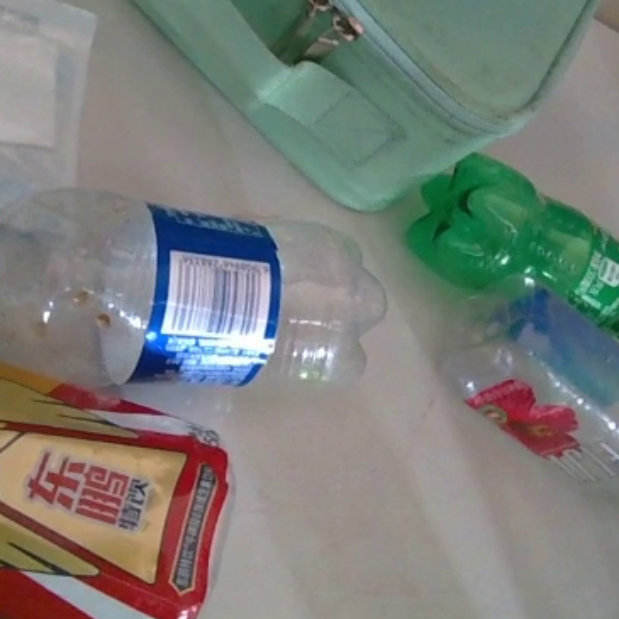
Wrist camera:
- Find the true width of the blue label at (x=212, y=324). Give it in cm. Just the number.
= 3.9
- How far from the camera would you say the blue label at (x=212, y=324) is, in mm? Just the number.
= 198
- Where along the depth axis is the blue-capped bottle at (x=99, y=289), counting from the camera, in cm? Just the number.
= 18.2
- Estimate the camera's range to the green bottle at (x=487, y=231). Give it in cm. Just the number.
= 29.8
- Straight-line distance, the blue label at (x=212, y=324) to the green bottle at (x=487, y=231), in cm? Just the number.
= 15.2
